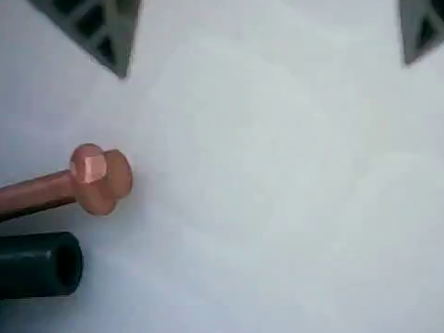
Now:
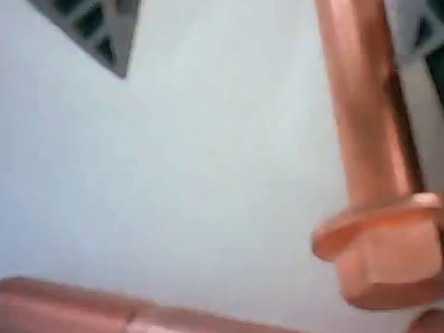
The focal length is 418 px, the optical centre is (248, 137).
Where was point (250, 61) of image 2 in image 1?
out of view
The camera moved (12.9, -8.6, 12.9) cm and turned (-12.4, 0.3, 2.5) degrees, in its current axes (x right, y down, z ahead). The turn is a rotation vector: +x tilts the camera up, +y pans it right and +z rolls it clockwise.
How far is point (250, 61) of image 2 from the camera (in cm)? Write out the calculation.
Same point in image 1: out of view, so can't triangulate
Estimated depth ≈ 12.4 cm
